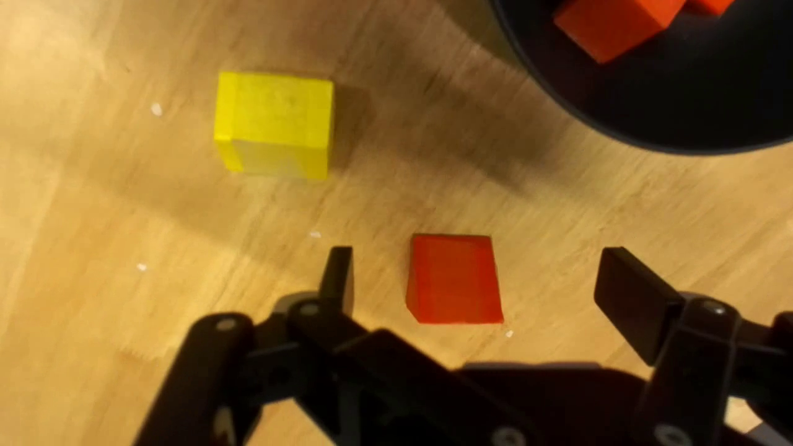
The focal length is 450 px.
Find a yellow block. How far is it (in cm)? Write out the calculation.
Location: (276, 118)
Edge pixels: (214, 119), (332, 130)
Span in the image = sqrt((332 - 214)^2 + (130 - 119)^2) = 119 px
Physical span ≈ 4.1 cm
Depth = focal length * physical span / span in the image = 450 * 4.1 / 119 = 15.5 cm
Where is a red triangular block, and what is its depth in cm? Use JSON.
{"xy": [455, 284], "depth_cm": 21.3}
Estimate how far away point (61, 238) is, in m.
0.22
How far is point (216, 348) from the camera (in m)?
0.10
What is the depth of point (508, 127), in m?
0.20
